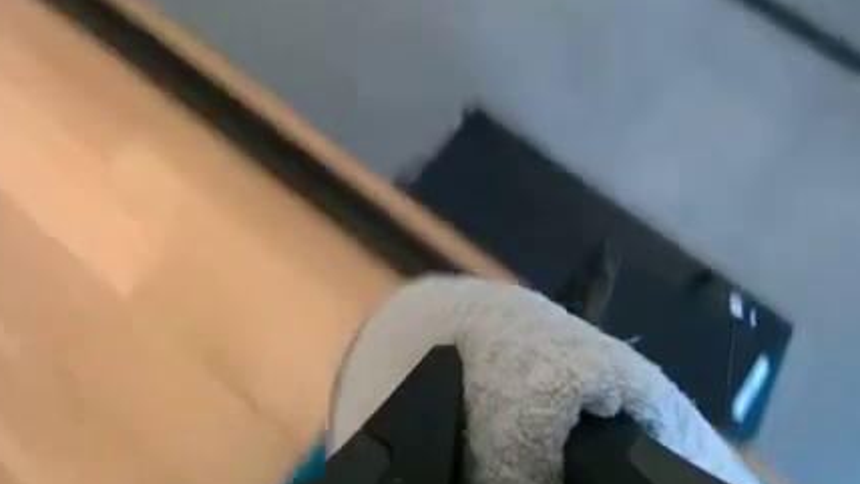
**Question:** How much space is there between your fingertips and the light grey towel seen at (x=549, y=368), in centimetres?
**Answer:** approximately 2.7 centimetres

